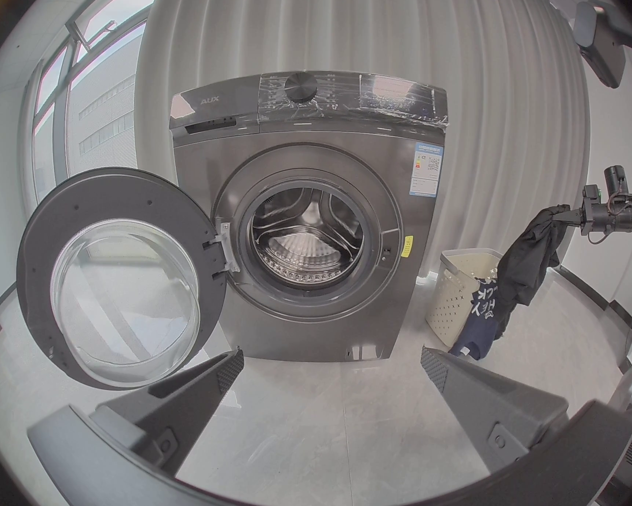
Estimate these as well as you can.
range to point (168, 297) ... 0.283 m.
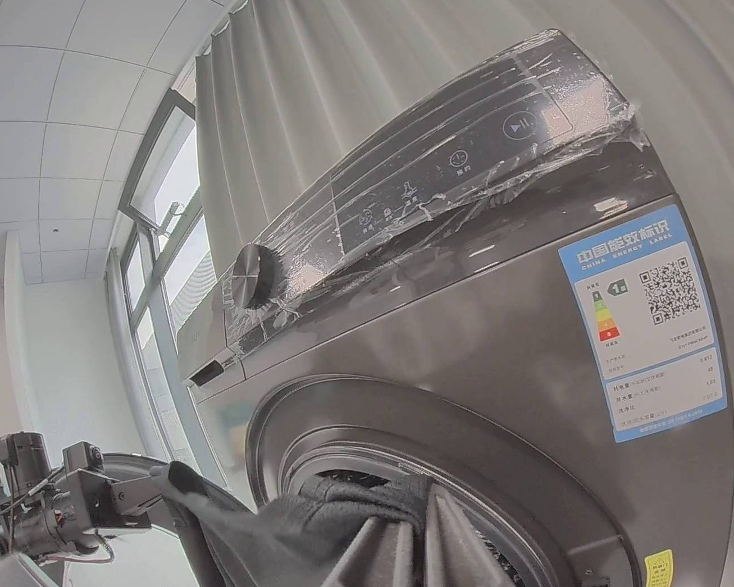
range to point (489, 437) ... 0.157 m.
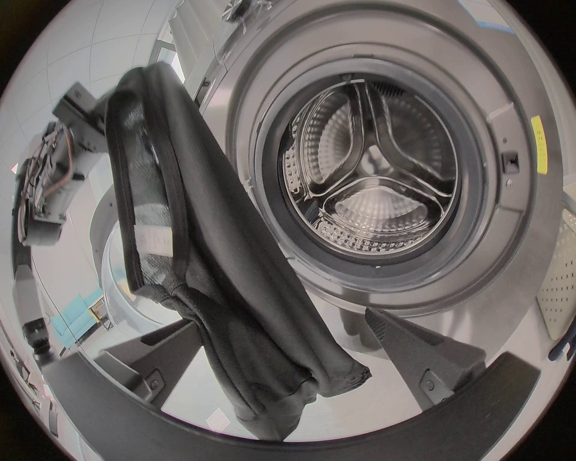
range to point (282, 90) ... 0.156 m.
